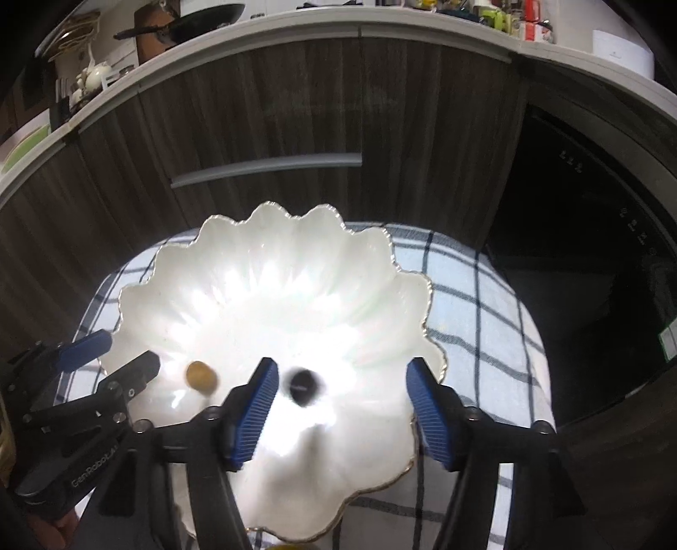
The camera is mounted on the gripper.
Range to the point at (454, 268) (inches)? A rough figure will do. -> About 10 inches.
What is the range offset of the point at (203, 357) behind the point at (362, 486) (inches)? A rough figure will do. -> About 4 inches.
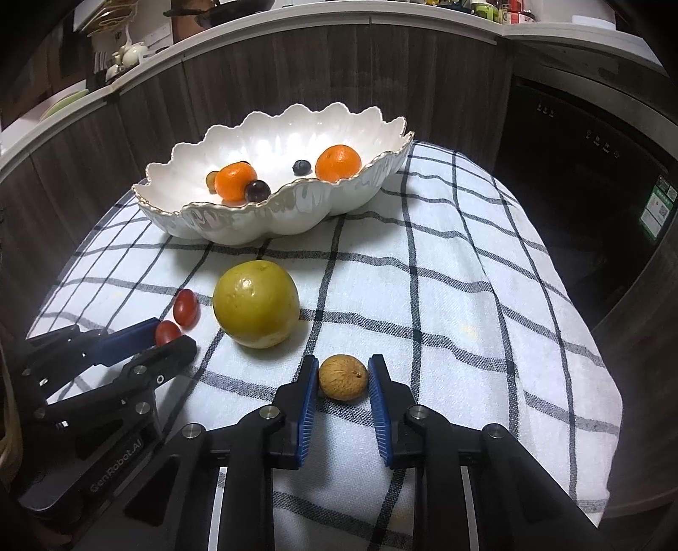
Range to the point at (377, 499) (inches)? A rough figure will do. -> About 3 inches.
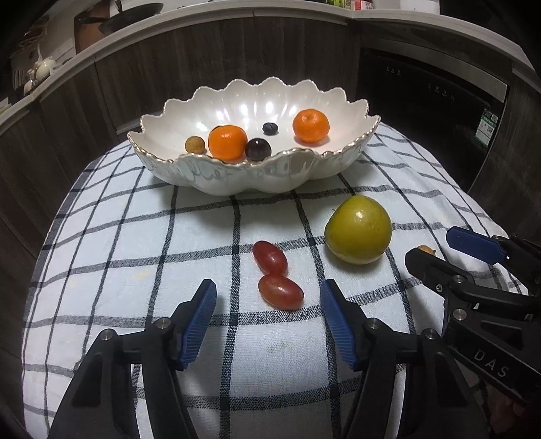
Range to the point at (277, 59) (inches)? A rough figure will do. -> About 22 inches.
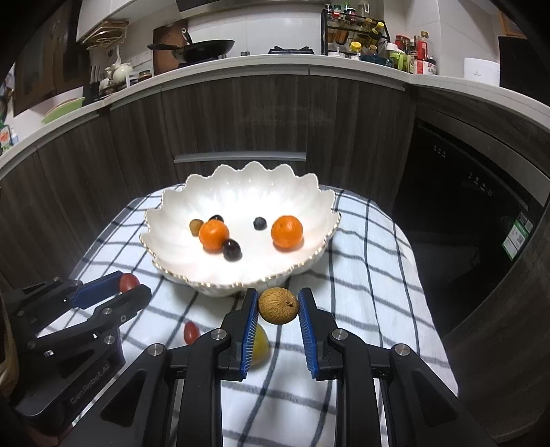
Range to the point at (296, 236) (inches)? A rough figure will do. -> About 11 inches.
